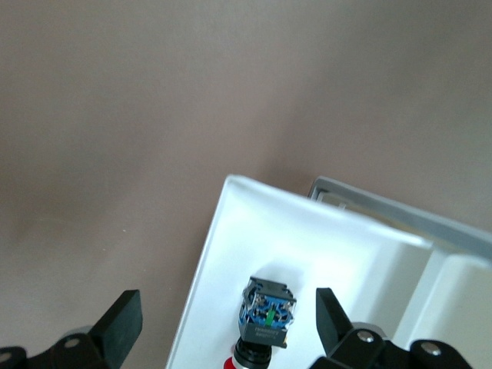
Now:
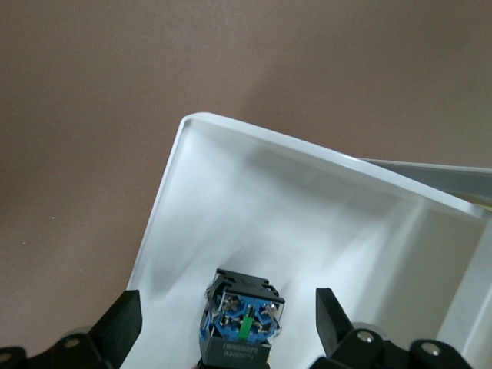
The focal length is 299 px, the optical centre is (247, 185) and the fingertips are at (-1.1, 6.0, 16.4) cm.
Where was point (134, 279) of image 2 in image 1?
[196, 284]
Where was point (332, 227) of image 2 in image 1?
[333, 249]
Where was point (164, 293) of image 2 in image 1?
[214, 292]
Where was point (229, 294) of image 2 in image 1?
[259, 295]
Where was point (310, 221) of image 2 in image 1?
[316, 245]
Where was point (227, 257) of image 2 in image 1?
[257, 269]
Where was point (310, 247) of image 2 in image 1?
[318, 262]
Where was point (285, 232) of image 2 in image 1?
[298, 252]
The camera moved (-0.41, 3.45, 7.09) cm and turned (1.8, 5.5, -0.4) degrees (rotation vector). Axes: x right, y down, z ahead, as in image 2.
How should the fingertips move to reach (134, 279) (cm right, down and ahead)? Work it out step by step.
In image 1: (196, 284)
Lens distortion: small
Corrected for the turn = (196, 284) rotated by (-1.8, -5.5, 0.4) degrees = (164, 296)
Disparity in x = 164 - 134 = 30 px
Pixels from centre = 164 - 247 = -83 px
Depth = (focal length * move right - pixels from centre * move ahead) / disparity = (299 * (-0.41) - (-83) * 7.09) / 30 = (-122.59 - (-588.47)) / 30 = 465.88 / 30 = 15.5 cm
Right of the camera = (x - centre x) * depth / focal length = (134 - 247) * 15.5 / 299 = -5.9 cm
Down from the camera = (y - centre y) * depth / focal length = (279 - 185) * 15.5 / 299 = 4.9 cm
Offset = (right, down, depth) - fingertips = (-5.9, 4.9, 15.5) - (-1.1, 6.0, 16.4) = (-4.8, -1.1, -0.9) cm
Would the fingertips close on that exact spot? maybe
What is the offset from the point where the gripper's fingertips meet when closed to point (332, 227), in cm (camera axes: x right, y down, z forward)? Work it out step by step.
In image 1: (333, 249)
Lens distortion: small
Corrected for the turn = (333, 249) rotated by (-1.8, -5.5, 0.4) degrees = (303, 258)
Disparity in y = 258 - 227 = 31 px
Pixels from centre = 258 - 185 = 73 px
Depth = (focal length * move down - pixels from centre * move ahead) / disparity = (299 * 3.45 - 73 * 7.09) / 31 = (1031.55 - 517.57) / 31 = 513.98 / 31 = 16.6 cm
Right of the camera = (x - centre x) * depth / focal length = (332 - 247) * 16.6 / 299 = 4.7 cm
Down from the camera = (y - centre y) * depth / focal length = (227 - 185) * 16.6 / 299 = 2.3 cm
Offset = (right, down, depth) - fingertips = (4.7, 2.3, 16.6) - (-1.1, 6.0, 16.4) = (5.8, -3.7, 0.2) cm
Would the fingertips close on that exact spot? no
